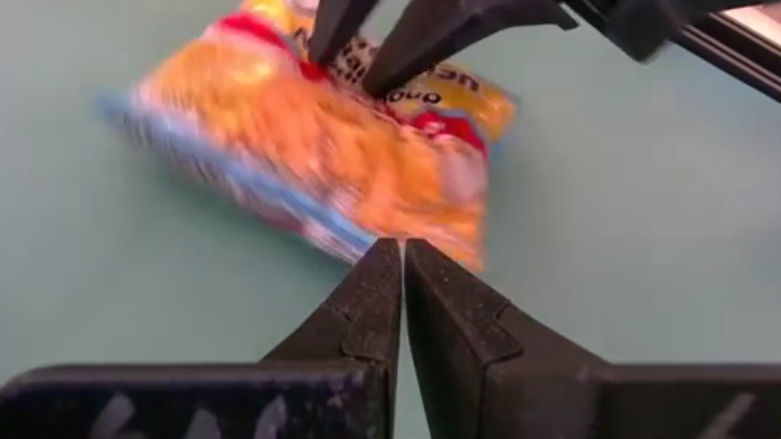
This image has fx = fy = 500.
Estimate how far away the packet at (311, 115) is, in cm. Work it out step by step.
Real size ≈ 11.6 cm
Edge pixels: (183, 47), (484, 208)
Size in pixels = sqrt((484 - 183)^2 + (208 - 47)^2) = 341 px
Distance from the camera = focal length * real size / size in pixels = 500 * 11.6 / 341 = 17.0 cm
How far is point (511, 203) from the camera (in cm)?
23.1
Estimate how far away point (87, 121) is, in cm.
18.7
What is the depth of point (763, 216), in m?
0.29
